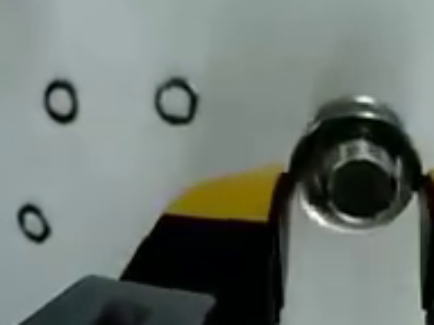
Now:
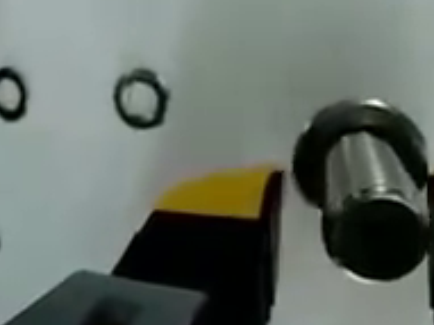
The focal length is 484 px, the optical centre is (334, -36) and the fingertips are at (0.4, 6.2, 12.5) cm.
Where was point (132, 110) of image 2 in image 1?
[170, 110]
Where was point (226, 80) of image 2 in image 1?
[246, 83]
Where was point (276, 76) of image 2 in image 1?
[290, 78]
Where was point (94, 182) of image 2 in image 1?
[136, 174]
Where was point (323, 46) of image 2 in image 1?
[330, 52]
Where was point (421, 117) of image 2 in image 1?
[411, 115]
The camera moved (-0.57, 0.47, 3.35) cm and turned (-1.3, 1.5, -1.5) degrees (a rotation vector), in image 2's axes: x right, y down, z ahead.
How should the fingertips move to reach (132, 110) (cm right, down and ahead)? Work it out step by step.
In image 1: (170, 110)
Lens distortion: too large to triangulate
Estimated depth ≈ 13.6 cm
Right of the camera ≈ -6.3 cm
Down from the camera ≈ 4.5 cm
From the fingertips = (right, down, depth) - fingertips = (-6.3, 4.5, 13.6) - (0.4, 6.2, 12.5) = (-6.7, -1.7, 1.1) cm
Between the fingers? no
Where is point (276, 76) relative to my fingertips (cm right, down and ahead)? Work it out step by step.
In image 1: (290, 78)
Lens distortion: too large to triangulate
Estimated depth ≈ 13.9 cm
Right of the camera = (x - centre x) × depth / focal length = (276 - 334) × 13.9 / 484 = -1.7 cm
Down from the camera = (y - centre y) × depth / focal length = (76 - (-36)) × 13.9 / 484 = 3.2 cm
From the fingertips = (right, down, depth) - fingertips = (-1.7, 3.2, 13.9) - (0.4, 6.2, 12.5) = (-2.1, -3.0, 1.4) cm
Between the fingers? no
